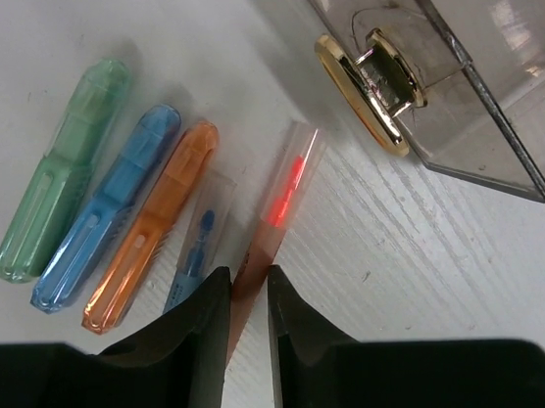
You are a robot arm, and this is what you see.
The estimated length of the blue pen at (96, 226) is 8.4 cm.
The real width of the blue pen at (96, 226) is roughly 1.2 cm.
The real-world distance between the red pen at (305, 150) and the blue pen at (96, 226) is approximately 7.9 cm.
